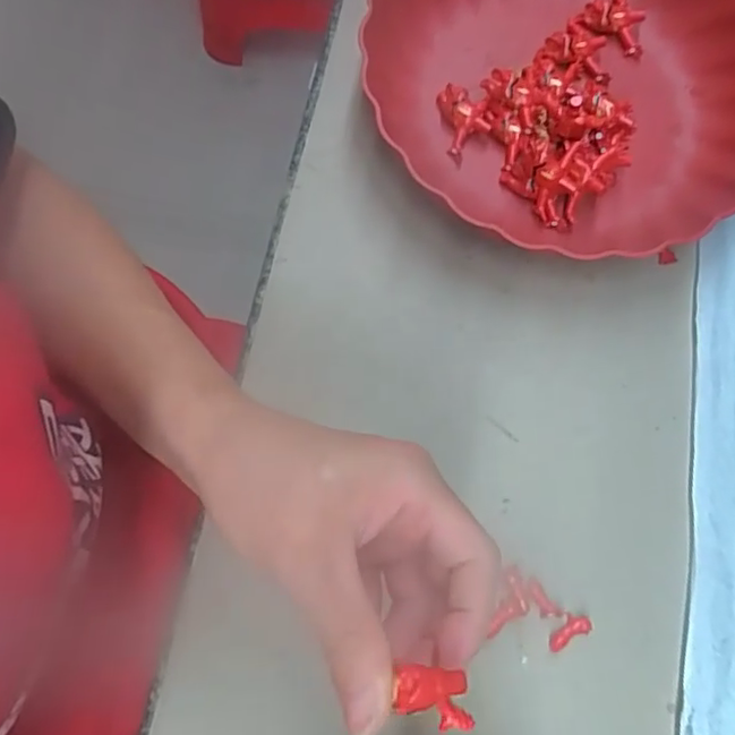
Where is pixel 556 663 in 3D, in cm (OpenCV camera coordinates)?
(9.4, 14.6, 33.1)

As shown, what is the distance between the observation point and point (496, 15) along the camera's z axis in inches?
16.05

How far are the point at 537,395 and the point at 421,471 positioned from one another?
6.07 inches

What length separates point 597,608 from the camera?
33.4 cm

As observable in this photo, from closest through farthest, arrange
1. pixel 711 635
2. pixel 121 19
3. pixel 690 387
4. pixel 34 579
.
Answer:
pixel 34 579, pixel 711 635, pixel 690 387, pixel 121 19

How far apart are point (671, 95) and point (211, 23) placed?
39.25 inches

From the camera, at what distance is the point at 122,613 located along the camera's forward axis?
0.361 m

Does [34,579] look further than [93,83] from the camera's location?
No

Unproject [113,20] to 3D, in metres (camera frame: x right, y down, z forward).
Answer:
(-0.506, -0.693, 1.279)

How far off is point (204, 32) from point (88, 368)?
1.112 metres

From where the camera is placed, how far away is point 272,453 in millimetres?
228

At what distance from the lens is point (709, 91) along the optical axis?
394 mm

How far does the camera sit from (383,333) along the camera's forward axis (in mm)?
371

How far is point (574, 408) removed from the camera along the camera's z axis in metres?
0.358

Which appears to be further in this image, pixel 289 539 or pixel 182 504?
pixel 182 504

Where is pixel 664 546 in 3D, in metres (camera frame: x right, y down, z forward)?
(0.155, 0.093, 0.339)

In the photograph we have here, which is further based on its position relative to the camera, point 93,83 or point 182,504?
point 93,83

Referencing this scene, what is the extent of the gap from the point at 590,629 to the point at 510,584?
0.148 feet

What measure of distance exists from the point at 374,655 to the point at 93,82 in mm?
1480

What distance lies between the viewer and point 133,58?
1305mm

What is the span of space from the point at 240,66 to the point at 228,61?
0.026 meters

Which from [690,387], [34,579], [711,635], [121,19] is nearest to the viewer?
[34,579]

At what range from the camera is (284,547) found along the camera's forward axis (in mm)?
216
